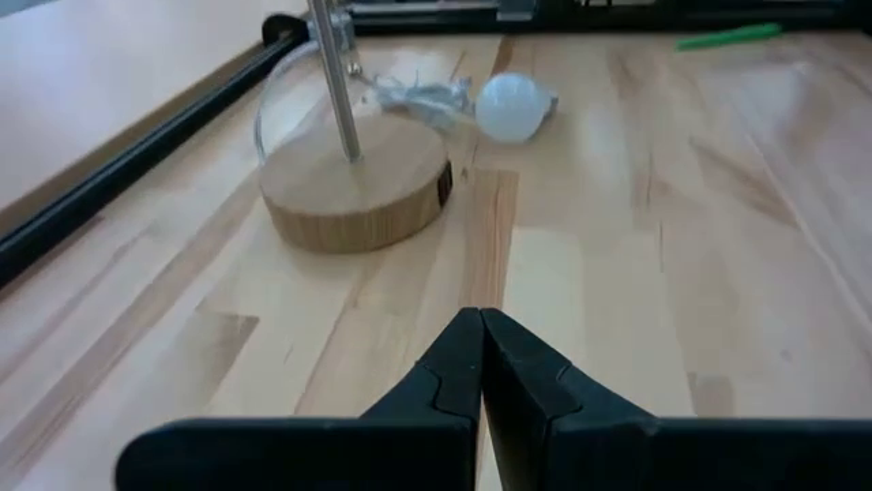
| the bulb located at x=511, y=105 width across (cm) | 6 |
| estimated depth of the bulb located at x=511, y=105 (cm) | 37 |
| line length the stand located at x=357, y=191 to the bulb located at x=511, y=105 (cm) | 16 |
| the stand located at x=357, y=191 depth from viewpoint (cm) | 30 |
